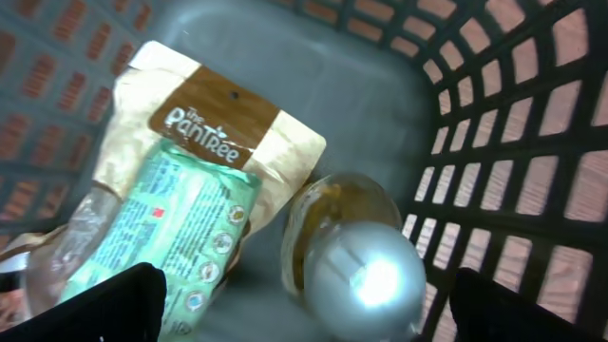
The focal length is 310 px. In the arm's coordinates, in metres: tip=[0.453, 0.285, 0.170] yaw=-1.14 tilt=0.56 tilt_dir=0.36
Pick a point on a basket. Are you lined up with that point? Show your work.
Basket: at (448, 89)
Spot straight below the gripper: (301, 280)
Offset right in the picture ≈ 0.107 m
Offset up in the picture ≈ 0.104 m
Picture right, in the arm's axes = (cos(yaw), sin(yaw)) = (cos(-1.14), sin(-1.14)) = (0.418, -0.909)
Picture up, in the arm's axes = (-sin(yaw), cos(yaw)) = (0.909, 0.418)
Move = offset right × picture right + offset up × picture up = 0.107 × (0.418, -0.909) + 0.104 × (0.909, 0.418) = (0.139, -0.054) m
New position = tip + move = (0.453, 0.285) + (0.139, -0.054) = (0.592, 0.231) m
Distance to move = √(0.139² + (-0.054)²) = 0.149 m
Lined up (within 0.02 m)? 0.149 ≥ 0.02, so no
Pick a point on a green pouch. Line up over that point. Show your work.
Green pouch: at (176, 229)
Spot straight below the gripper: (301, 280)
Offset right in the picture ≈ -0.072 m
Offset up in the picture ≈ 0.008 m
Picture right, in the arm's axes = (cos(yaw), sin(yaw)) = (cos(-1.14), sin(-1.14)) = (0.418, -0.909)
Picture up, in the arm's axes = (-sin(yaw), cos(yaw)) = (0.909, 0.418)
Move = offset right × picture right + offset up × picture up = -0.072 × (0.418, -0.909) + 0.008 × (0.909, 0.418) = (-0.023, 0.069) m
New position = tip + move = (0.453, 0.285) + (-0.023, 0.069) = (0.430, 0.354) m
Distance to move = √((-0.023)² + 0.069²) = 0.073 m
Lined up before moving (within 0.02 m)? 0.073 ≥ 0.02, so no
